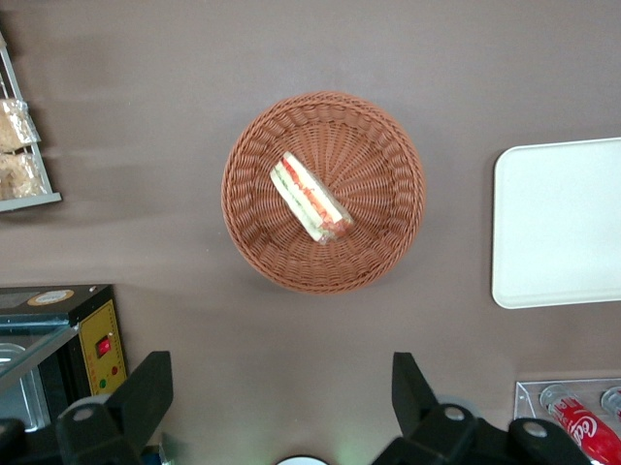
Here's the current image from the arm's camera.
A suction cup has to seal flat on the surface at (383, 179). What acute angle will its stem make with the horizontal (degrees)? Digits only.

88

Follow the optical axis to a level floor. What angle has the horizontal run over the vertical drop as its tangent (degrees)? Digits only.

13

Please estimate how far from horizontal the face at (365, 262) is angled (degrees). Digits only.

53

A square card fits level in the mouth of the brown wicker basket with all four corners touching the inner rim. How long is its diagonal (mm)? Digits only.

273

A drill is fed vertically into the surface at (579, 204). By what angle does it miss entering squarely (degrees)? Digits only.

1

